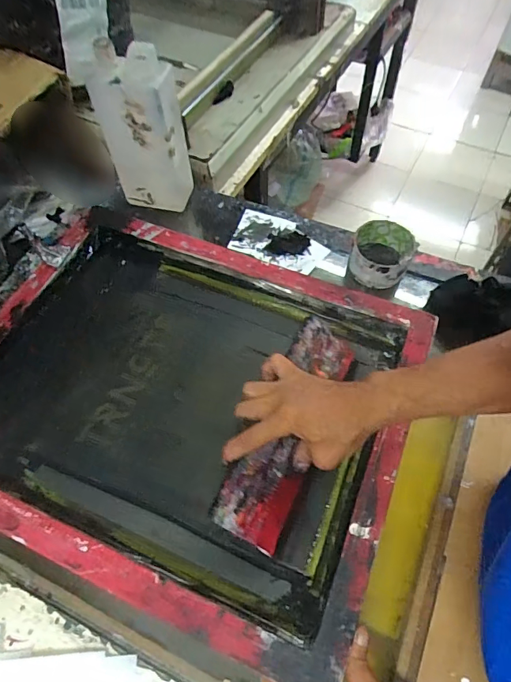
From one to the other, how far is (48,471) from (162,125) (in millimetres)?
428

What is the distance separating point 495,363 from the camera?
363 mm

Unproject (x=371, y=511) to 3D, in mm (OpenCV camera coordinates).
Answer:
(112, 165, 412)

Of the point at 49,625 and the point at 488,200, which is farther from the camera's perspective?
the point at 488,200

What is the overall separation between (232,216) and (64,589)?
513 millimetres

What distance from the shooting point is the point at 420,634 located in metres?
0.40

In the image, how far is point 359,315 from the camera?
53.3cm

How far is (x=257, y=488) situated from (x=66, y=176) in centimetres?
60.8

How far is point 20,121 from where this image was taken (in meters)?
0.64

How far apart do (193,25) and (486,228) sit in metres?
1.31

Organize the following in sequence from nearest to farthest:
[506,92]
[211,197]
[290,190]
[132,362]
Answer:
[132,362], [211,197], [290,190], [506,92]

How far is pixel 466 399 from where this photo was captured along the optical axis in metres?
0.37

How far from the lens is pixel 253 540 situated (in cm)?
40.6

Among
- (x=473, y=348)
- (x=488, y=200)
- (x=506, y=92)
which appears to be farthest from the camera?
(x=506, y=92)

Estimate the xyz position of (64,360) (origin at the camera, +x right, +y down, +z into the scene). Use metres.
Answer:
(-0.235, 0.024, 0.523)

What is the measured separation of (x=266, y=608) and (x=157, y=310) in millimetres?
364

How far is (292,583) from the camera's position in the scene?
1.354 ft

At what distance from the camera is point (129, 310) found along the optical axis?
1.858 feet

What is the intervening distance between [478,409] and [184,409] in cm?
30.5

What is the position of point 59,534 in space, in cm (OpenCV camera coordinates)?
(-18.8, 18.5, 40.6)

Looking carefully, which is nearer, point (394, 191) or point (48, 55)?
point (48, 55)

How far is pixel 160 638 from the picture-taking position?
0.40 meters

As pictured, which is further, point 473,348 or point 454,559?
point 454,559
